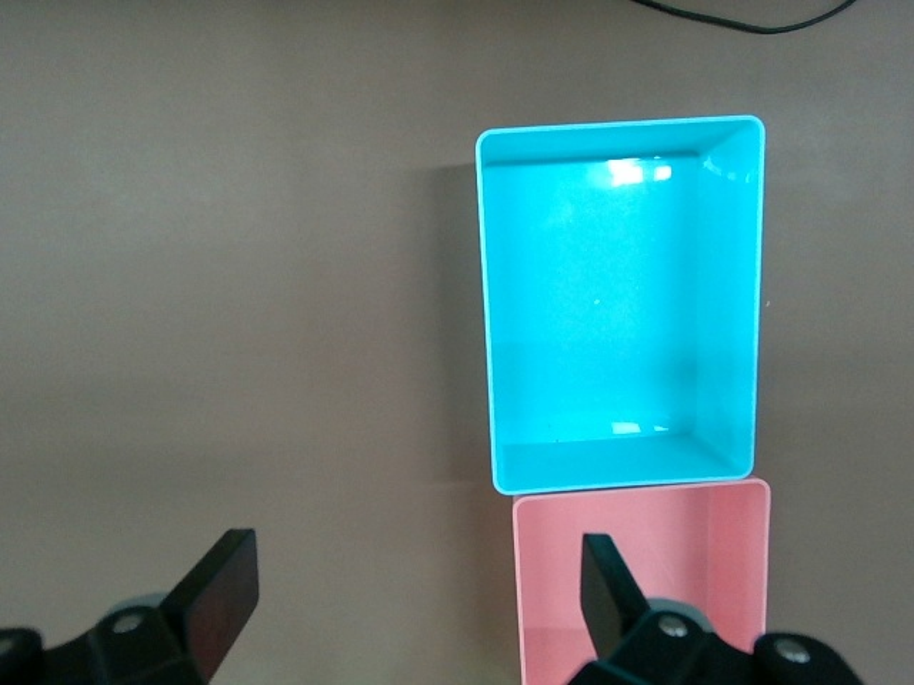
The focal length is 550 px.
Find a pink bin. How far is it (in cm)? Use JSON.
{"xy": [693, 541], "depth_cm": 61.5}
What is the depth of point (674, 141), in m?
0.505
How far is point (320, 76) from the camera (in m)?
0.537
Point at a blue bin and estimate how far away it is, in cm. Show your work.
Pixel: (620, 229)
Endpoints: (485, 312), (756, 298)
Span in pixels = sqrt((756 - 485)**2 + (312 - 298)**2) = 271 px
Actual span ~ 25.1 cm
Distance from the camera = focal length * actual span / span in pixels = 550 * 25.1 / 271 = 50.9 cm
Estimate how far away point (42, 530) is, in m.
0.604
